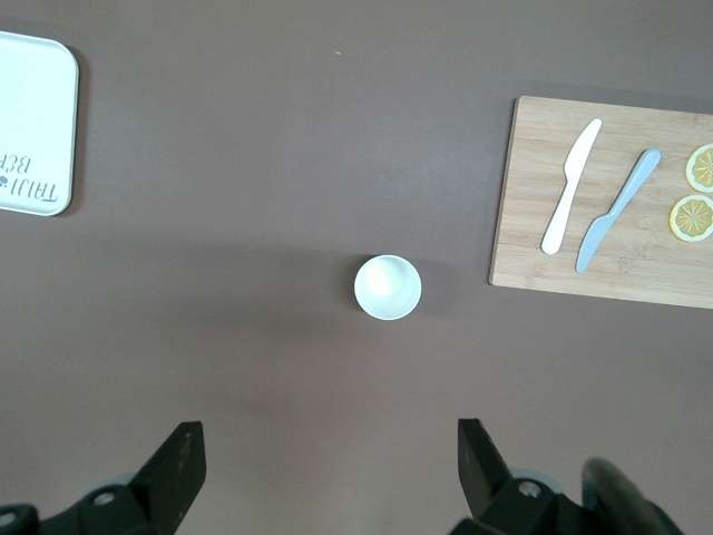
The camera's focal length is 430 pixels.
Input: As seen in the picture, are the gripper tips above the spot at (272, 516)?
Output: yes
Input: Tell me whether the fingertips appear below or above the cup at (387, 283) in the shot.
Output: below
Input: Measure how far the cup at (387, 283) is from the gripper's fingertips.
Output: 15.9 inches
